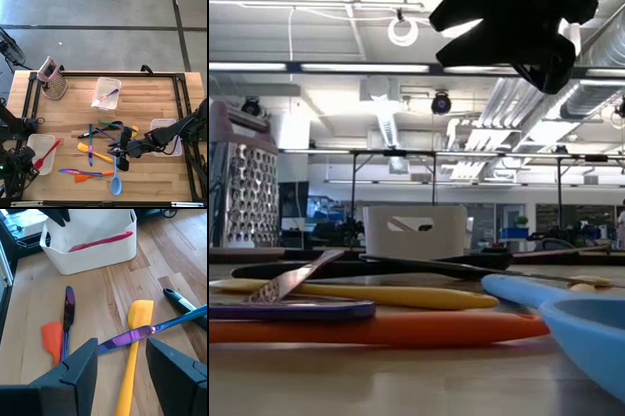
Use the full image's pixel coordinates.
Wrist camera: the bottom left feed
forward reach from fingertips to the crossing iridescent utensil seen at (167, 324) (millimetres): 154
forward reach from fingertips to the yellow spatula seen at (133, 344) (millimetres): 147
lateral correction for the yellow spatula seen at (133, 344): right
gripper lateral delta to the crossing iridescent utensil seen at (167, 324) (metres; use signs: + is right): 0.078
